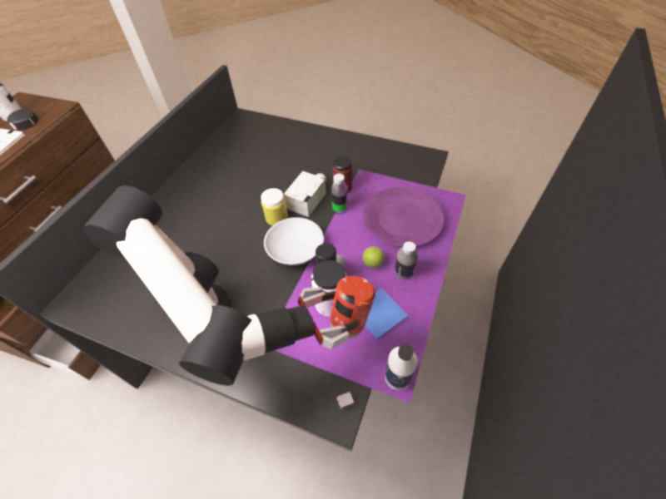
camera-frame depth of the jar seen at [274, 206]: 110 centimeters.
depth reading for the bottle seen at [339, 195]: 112 centimeters.
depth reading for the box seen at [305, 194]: 116 centimeters.
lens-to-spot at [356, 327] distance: 75 centimeters.
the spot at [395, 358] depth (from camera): 77 centimeters.
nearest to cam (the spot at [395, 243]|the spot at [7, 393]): The spot at [395, 243].
